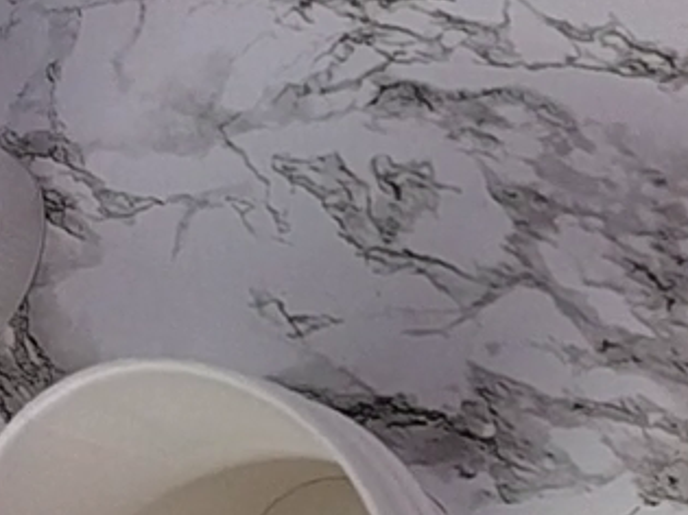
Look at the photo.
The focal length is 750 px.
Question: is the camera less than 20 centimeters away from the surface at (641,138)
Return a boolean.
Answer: False

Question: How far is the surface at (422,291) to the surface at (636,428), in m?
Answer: 0.087 meters

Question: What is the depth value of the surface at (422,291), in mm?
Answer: 262 millimeters

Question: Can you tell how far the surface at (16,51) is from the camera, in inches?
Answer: 14.9 inches

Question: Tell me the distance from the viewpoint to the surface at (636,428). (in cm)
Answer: 22.5 centimeters

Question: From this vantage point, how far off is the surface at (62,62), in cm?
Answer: 36.1 centimeters

